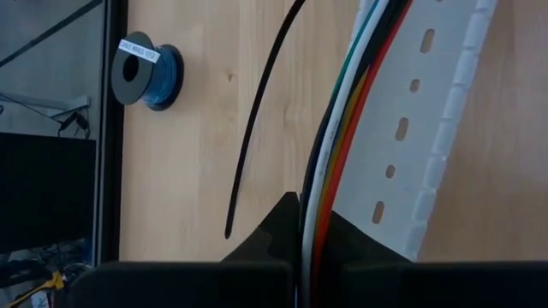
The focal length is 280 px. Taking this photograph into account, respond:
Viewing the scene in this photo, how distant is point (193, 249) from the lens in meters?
0.246

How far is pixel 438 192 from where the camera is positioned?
147 millimetres

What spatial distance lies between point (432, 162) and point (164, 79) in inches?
8.89

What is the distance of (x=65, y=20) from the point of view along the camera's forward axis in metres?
2.383

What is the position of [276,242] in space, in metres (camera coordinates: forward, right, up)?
(0.066, 0.000, -0.021)

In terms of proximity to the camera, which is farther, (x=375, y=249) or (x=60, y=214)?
(x=60, y=214)

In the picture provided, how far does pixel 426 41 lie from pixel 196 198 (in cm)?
20.9

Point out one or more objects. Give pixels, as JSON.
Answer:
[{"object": "blue wire spool", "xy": [146, 70]}]

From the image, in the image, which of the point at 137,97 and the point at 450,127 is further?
the point at 137,97

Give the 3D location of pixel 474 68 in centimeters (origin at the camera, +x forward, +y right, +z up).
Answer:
(14.2, 10.3, 4.5)

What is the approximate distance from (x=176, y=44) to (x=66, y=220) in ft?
5.746

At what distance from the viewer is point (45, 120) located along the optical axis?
7.557ft

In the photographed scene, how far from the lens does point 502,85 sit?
0.136 meters

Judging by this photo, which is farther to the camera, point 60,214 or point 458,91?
point 60,214

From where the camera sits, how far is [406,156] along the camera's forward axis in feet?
0.515

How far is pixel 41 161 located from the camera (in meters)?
1.518

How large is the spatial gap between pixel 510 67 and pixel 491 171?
0.170ft

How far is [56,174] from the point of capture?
1.563 m
